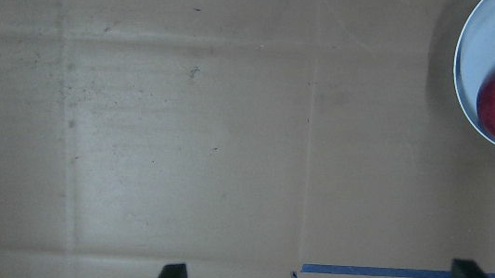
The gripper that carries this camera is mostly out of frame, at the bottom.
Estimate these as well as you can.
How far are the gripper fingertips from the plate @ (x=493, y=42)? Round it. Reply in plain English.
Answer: That's about 35 cm.
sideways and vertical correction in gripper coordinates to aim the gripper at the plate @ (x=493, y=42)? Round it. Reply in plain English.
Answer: Go 19 cm right and 10 cm up.
